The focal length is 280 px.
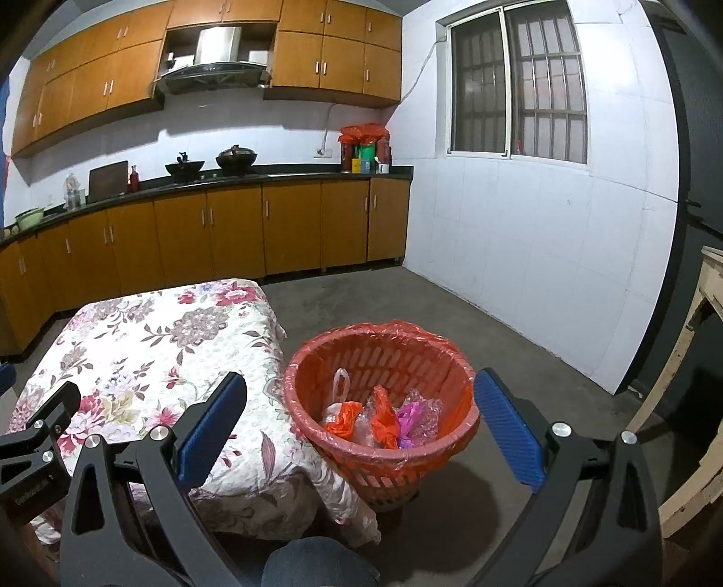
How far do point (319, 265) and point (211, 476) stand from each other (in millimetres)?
1928

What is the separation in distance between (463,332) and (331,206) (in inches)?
49.20

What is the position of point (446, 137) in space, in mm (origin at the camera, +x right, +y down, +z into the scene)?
(642, -1167, 1782)

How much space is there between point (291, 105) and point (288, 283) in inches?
61.55

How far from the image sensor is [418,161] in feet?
6.601

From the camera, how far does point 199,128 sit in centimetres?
170.8

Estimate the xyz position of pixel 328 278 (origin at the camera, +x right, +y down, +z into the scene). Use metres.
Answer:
(-0.245, -0.111, 2.119)

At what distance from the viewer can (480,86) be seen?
1.483m

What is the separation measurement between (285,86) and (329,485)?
227.1 centimetres

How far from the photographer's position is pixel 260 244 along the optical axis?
1.824 m

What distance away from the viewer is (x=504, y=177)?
135.3cm

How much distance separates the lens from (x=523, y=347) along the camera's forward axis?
1.301 metres

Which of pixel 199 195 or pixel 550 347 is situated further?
pixel 199 195

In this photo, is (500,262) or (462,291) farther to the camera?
(462,291)

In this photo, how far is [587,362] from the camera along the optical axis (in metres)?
1.016

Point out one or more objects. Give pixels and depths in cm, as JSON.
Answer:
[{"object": "white wall", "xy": [519, 252], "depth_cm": 136.3}, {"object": "tablecloth", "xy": [149, 342], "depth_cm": 41.1}, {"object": "orange trash basket", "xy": [356, 356], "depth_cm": 50.6}]

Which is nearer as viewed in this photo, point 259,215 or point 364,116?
point 259,215

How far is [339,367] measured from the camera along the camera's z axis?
48.4 centimetres
